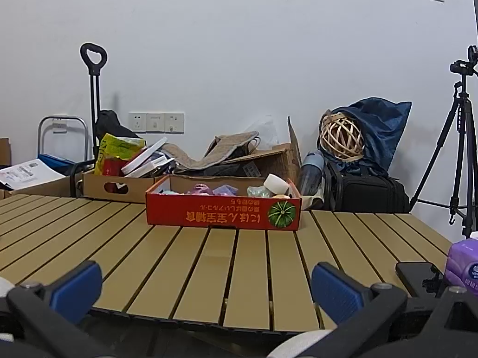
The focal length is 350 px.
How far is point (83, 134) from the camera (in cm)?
153.2
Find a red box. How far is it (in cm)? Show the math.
Pixel: (171, 210)
Edge pixels: (146, 199), (301, 206)
Size in the image = √((301 - 146)² + (206 - 199)²) = 155 px
Physical size ≈ 31.8 cm
Depth = focal length × physical size / size in the image = 350 × 31.8 / 155 = 71.8 cm
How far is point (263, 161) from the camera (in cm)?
105.5
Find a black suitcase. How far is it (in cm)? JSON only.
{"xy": [364, 193], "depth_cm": 99.9}
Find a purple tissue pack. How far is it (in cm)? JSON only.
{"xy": [468, 262], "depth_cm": 38.2}
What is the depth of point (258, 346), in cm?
35.8
